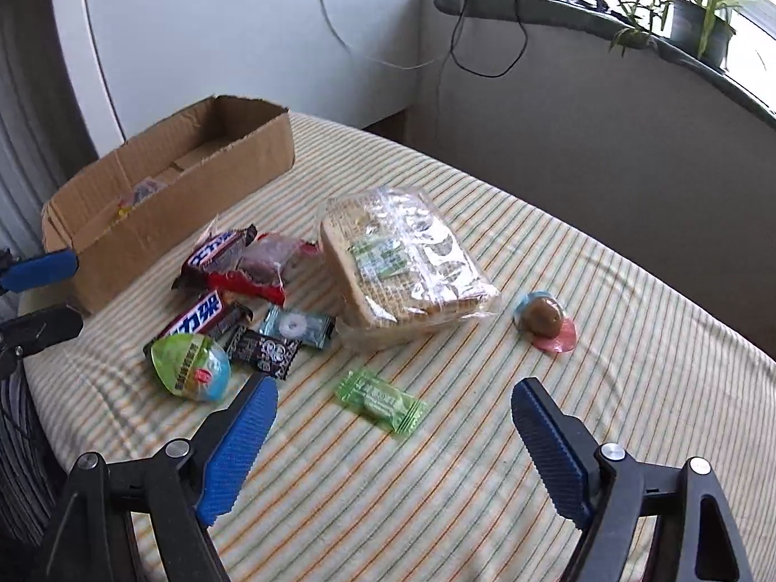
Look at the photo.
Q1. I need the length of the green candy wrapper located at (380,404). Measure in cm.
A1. Based on the photo, the length of the green candy wrapper located at (380,404) is estimated at 5.0 centimeters.

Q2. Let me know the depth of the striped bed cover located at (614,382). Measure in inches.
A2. Relative to the camera, the striped bed cover located at (614,382) sits at a depth of 7.5 inches.

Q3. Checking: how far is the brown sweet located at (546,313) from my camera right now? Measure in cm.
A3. The z-distance from the camera to the brown sweet located at (546,313) is 20.7 centimeters.

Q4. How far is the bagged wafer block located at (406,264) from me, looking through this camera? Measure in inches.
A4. Along the camera's viewing axis, the bagged wafer block located at (406,264) is 8.0 inches out.

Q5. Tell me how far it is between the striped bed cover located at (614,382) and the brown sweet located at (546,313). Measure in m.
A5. The Euclidean distance from the striped bed cover located at (614,382) to the brown sweet located at (546,313) measures 0.069 meters.

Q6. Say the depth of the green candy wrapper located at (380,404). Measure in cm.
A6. In camera coordinates, the green candy wrapper located at (380,404) has a depth of 18.2 centimeters.

